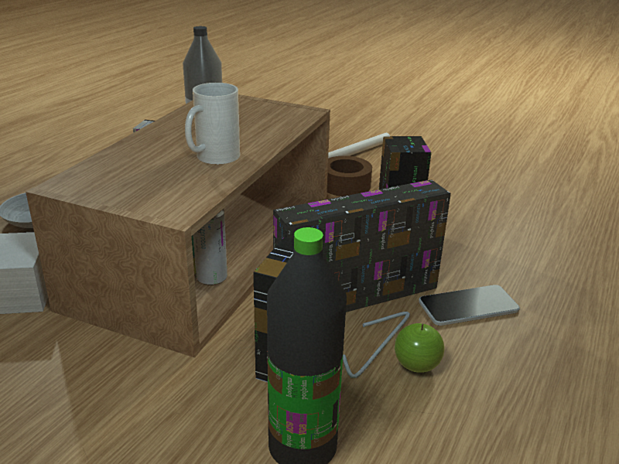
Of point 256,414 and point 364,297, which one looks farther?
point 364,297

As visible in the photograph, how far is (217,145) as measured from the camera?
40.97 inches

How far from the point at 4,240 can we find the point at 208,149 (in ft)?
1.24

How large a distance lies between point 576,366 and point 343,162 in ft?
2.35

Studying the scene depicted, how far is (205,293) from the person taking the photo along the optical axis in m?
1.09

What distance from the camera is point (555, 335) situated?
1044 millimetres

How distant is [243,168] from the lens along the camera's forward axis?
104.6 cm

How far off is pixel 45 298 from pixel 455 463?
694 millimetres

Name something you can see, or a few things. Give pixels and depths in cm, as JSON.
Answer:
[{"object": "bottle", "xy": [305, 355], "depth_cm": 70.9}, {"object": "can", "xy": [211, 251], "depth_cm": 107.6}]

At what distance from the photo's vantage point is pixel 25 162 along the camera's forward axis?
155.8cm

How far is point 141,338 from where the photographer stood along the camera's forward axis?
3.299 feet

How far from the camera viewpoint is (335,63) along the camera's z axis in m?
2.35

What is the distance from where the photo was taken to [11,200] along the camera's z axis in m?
1.33

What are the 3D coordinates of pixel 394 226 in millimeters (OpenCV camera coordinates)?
(135, -8, 1038)

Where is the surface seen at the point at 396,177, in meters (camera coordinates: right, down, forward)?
(0.159, -0.100, 1.196)

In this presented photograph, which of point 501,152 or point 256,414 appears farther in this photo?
point 501,152

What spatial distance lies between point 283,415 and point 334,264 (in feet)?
1.02

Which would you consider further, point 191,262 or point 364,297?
point 364,297
